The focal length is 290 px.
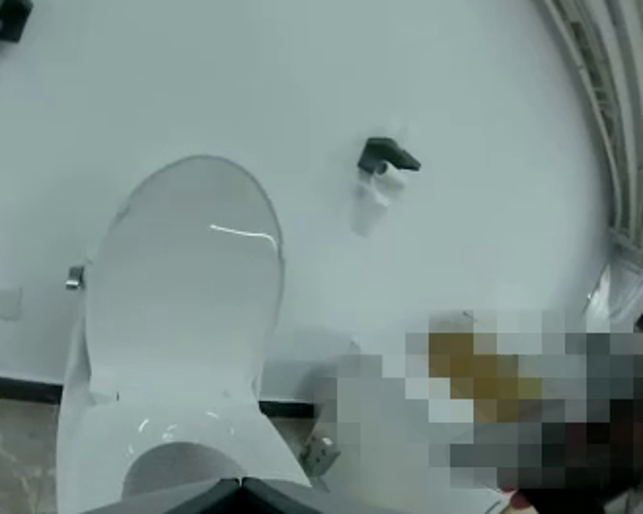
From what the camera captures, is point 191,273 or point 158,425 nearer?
point 158,425

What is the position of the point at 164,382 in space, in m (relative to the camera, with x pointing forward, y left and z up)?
(0.420, 0.264, -0.211)

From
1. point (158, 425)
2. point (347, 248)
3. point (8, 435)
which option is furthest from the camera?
point (347, 248)

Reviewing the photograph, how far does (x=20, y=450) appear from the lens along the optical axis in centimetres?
38.8

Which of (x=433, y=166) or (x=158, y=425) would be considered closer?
(x=158, y=425)

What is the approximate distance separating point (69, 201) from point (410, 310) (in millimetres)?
1306

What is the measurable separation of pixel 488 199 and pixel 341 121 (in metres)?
0.879

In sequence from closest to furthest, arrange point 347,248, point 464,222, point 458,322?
1. point 347,248
2. point 464,222
3. point 458,322

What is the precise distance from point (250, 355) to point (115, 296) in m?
0.275

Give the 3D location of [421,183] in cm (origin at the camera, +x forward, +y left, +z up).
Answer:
(114.1, -37.2, 27.4)

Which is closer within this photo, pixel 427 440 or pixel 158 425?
pixel 158 425

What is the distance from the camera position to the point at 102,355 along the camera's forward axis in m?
0.353

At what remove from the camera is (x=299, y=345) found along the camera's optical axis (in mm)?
1051

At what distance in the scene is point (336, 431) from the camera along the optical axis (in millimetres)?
906

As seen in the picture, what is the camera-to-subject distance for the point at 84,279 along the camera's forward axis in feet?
1.191

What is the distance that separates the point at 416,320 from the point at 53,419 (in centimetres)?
148.7

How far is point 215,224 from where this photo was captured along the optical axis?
476 mm

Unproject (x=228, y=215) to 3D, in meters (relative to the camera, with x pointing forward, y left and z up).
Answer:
(0.491, 0.153, 0.075)

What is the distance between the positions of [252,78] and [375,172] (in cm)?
44.4

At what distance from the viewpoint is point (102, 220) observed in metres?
0.602

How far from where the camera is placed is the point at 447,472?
0.633 meters

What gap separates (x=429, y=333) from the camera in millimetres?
1465

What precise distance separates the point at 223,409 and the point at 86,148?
66.1 cm
